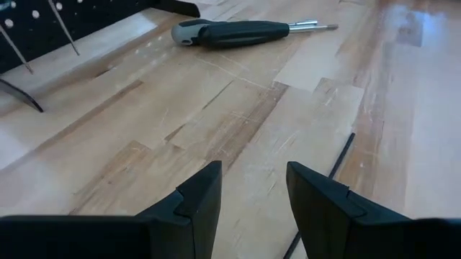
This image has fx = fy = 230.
Which way does the thin silver shaft at pixel column 70, row 39 slide in the picture if it's pulled away from the thin black shaft at pixel column 295, row 242, left or right?

left

Is the thin silver shaft at pixel column 70, row 39's pixel column index in the image higher than the thin black shaft at pixel column 295, row 242's?

no

Suppose a depth-based mist overlay is applied to the picture. Which of the black-and-grey screwdriver at pixel column 204, row 32 or the thin black shaft at pixel column 295, row 242 would be hidden more by the mist?

the black-and-grey screwdriver

Which sideways error, left or right from the camera's view, does the gripper have when the black-and-grey screwdriver at pixel column 204, row 32 is the reference?

right

With one ping from a sonar on the camera, would it pick up the echo off the black-and-grey screwdriver at pixel column 204, row 32 before the one off the thin black shaft at pixel column 295, row 242?

no

